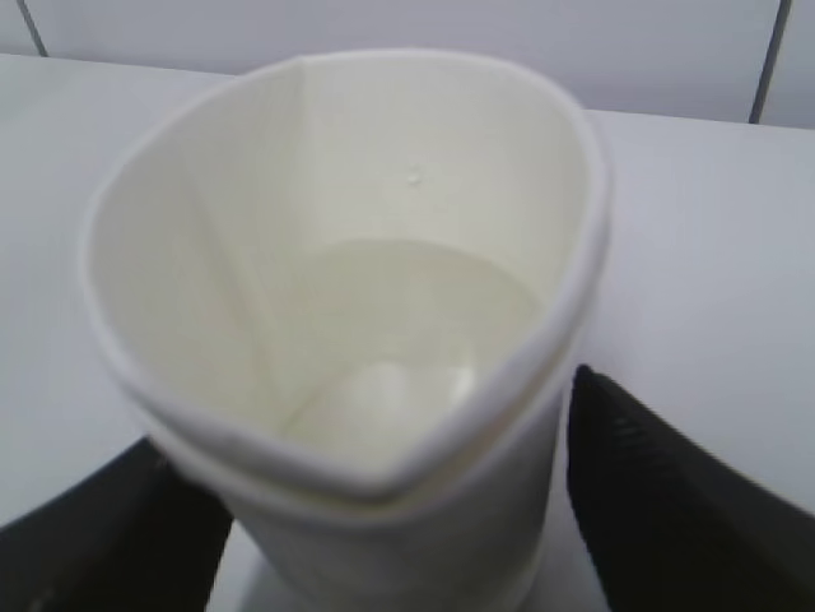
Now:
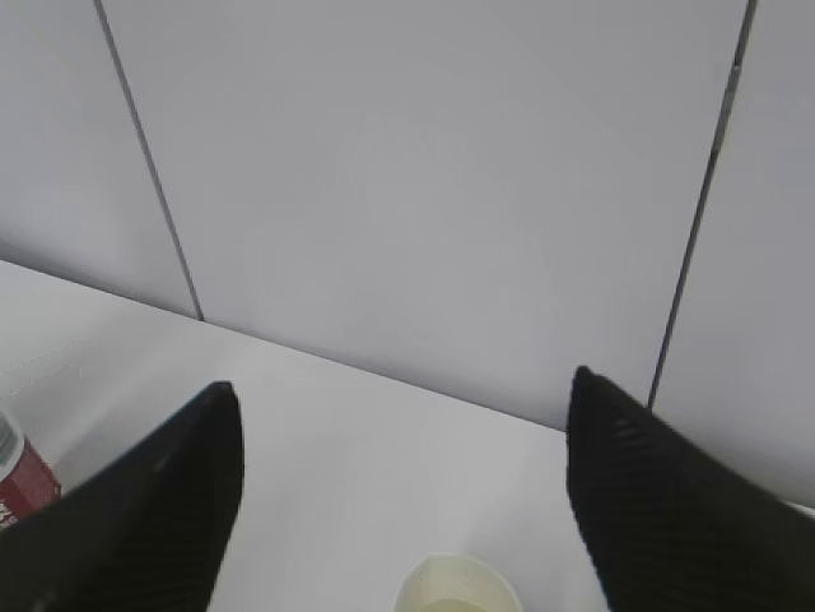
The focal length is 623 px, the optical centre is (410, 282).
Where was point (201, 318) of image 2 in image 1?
[44, 53]
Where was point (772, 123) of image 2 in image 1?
out of view
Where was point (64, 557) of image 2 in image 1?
on the gripper
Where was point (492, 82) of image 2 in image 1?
out of view
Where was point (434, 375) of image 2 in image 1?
hidden
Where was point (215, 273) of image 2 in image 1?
out of view
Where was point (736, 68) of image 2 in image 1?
out of view
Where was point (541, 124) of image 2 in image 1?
out of view
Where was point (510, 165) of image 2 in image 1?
out of view
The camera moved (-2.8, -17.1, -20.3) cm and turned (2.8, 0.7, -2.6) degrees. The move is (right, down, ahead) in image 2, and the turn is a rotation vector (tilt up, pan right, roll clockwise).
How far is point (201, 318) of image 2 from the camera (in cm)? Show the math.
Match in image 1: (44, 53)
Lens distortion: small
With the camera's turn undone = (44, 53) rotated by (-2.8, -0.7, 2.6) degrees = (50, 69)
Disparity in y = 69 - 318 = -249 px
Pixels from centre = 69 - 282 = -213 px
Depth = (focal length * move down - pixels from centre * move ahead) / disparity = (623 * (-17.1) - (-213) * (-20.3)) / (-249) = (-10653.3 - 4323.9) / (-249) = -14977.2 / (-249) = 60.1 cm
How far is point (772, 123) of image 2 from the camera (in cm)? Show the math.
Match in image 1: out of view, so can't triangulate
Estimated depth: about 30.6 cm
